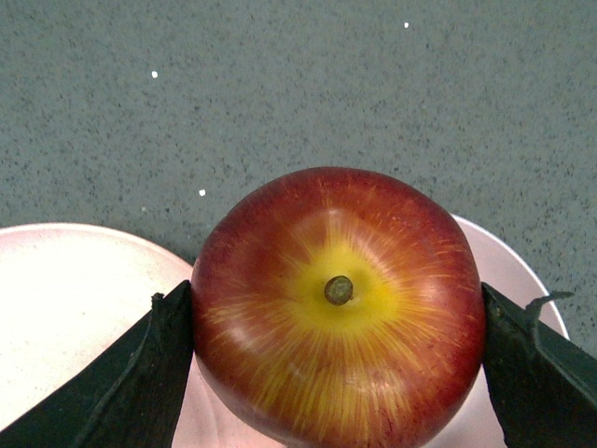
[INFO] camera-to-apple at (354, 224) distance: 83mm
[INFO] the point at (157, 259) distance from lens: 172mm
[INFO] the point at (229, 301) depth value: 83mm
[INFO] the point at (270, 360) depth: 77mm
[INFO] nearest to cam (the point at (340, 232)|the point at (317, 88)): the point at (340, 232)
